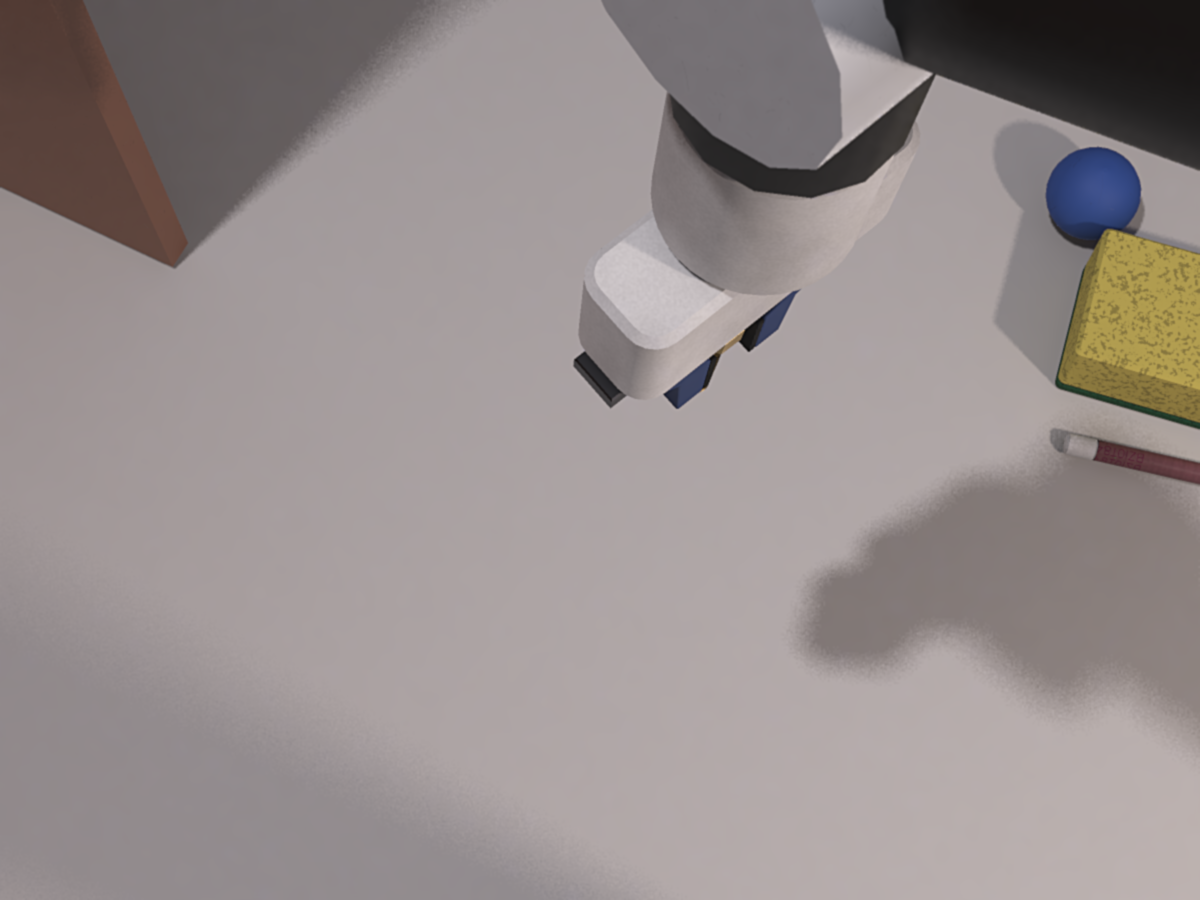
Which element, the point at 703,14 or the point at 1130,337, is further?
the point at 1130,337

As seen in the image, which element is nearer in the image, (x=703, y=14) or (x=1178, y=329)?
(x=703, y=14)

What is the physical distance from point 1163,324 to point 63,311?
0.497 m

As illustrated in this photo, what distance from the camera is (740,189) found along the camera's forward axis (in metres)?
0.369

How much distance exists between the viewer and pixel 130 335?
0.844 m

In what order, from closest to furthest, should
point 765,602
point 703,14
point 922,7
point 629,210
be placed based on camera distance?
point 922,7 → point 703,14 → point 765,602 → point 629,210

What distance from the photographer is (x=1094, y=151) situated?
0.838 m

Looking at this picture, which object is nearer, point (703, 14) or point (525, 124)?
point (703, 14)

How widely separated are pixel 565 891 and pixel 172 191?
37.6 cm

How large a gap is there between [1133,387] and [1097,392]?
19 millimetres

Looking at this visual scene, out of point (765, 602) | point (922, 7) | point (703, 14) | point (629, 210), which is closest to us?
point (922, 7)

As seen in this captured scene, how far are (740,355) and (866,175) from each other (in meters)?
0.479

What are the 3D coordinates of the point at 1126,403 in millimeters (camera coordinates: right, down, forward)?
(238, -21, 830)

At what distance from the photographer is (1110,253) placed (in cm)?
81.7

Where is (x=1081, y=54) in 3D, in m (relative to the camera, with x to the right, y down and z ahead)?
(0.065, -0.053, 0.247)

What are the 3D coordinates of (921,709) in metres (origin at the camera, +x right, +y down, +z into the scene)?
(0.137, 0.111, 0.784)

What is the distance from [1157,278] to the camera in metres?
0.813

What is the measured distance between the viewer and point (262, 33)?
903 mm

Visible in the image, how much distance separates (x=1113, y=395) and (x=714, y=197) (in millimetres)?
493

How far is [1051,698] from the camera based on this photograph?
2.578ft

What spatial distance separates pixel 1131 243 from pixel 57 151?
473 mm

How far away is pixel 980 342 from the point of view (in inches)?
33.30

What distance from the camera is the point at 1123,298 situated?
0.809 meters
